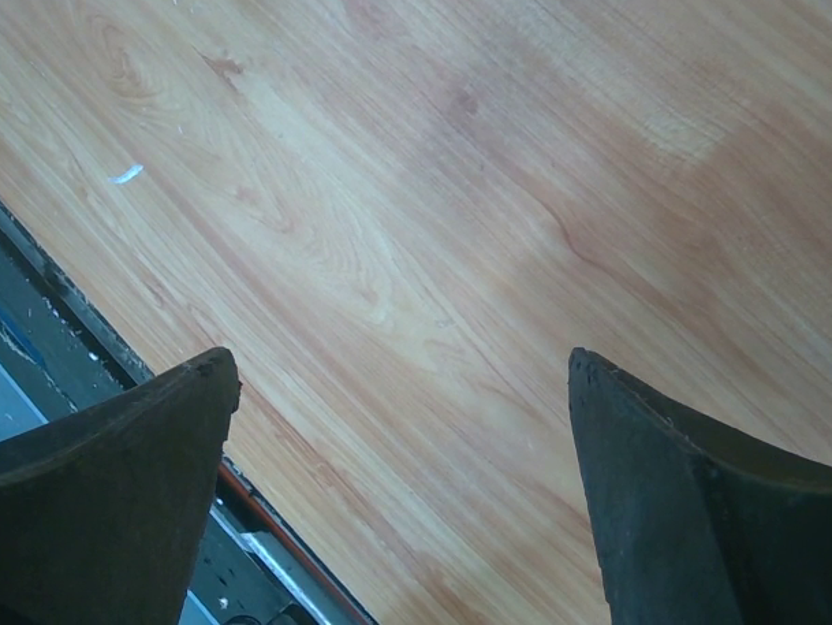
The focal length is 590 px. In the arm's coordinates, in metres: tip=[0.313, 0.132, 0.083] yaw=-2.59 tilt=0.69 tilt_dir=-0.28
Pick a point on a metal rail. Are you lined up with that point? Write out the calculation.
Metal rail: pixel (10, 312)
Spot straight below the gripper: (504, 275)
Error right in the picture ≈ -0.388 m
Error up in the picture ≈ -0.098 m
Picture right, in the arm's axes = (cos(yaw), sin(yaw)) = (cos(-2.59), sin(-2.59)) = (-0.852, -0.524)
Picture up, in the arm's axes = (-sin(yaw), cos(yaw)) = (0.524, -0.852)
Move = error right × picture right + error up × picture up = -0.388 × (-0.852, -0.524) + (-0.098) × (0.524, -0.852) = (0.279, 0.287) m
New position = tip + move = (0.313, 0.132) + (0.279, 0.287) = (0.592, 0.419) m
Distance to move = √(0.279² + 0.287²) = 0.400 m
Lined up (within 0.02 m)? 0.400 ≥ 0.02, so no
